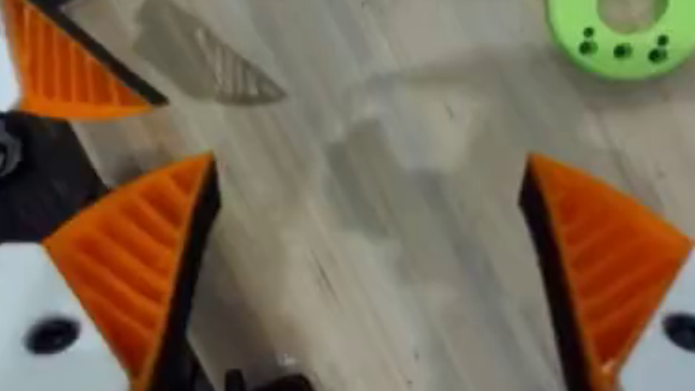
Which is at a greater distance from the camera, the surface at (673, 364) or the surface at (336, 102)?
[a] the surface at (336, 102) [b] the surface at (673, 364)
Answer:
a
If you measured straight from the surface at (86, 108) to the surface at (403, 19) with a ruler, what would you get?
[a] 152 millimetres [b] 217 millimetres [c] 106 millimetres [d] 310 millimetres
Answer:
b
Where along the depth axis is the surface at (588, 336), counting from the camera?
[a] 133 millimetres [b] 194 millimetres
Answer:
a
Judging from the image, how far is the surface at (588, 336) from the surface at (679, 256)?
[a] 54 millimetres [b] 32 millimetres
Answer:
b
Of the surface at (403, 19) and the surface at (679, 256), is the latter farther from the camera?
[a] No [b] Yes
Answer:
a
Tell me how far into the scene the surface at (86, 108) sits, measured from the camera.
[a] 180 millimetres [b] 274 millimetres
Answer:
b
